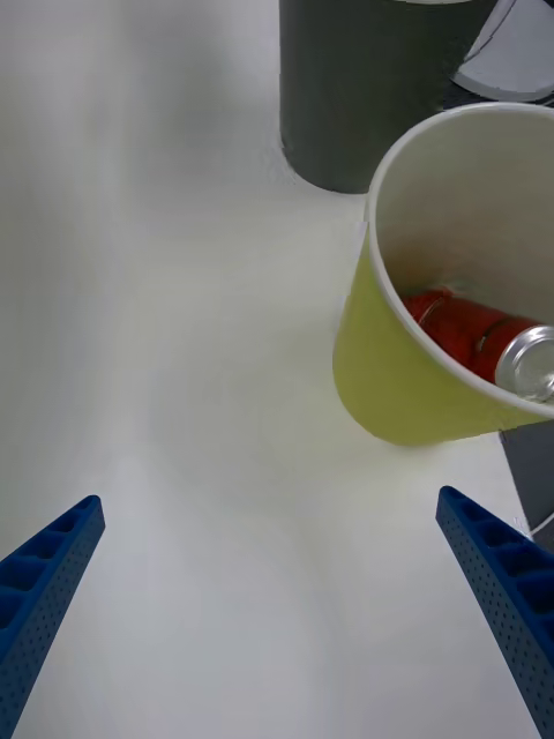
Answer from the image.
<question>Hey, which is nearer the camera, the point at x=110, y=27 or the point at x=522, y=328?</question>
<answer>The point at x=522, y=328.</answer>
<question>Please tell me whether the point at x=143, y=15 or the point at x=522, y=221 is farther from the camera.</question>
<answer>The point at x=143, y=15.</answer>
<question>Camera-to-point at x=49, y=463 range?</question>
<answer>416 millimetres.</answer>
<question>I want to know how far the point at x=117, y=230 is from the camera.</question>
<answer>507 millimetres.</answer>
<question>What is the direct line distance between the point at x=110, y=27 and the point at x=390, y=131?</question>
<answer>443 millimetres.</answer>
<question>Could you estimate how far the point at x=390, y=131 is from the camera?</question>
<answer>447 millimetres.</answer>
